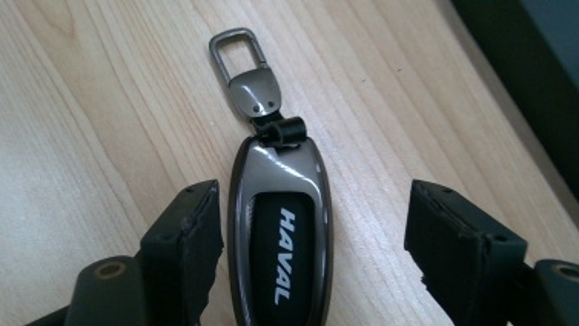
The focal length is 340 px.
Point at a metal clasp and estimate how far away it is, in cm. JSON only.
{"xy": [255, 91], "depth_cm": 14.2}
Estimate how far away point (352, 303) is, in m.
0.144
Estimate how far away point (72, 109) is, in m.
0.143
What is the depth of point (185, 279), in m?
0.069
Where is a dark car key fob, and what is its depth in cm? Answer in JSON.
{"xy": [280, 251], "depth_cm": 12.8}
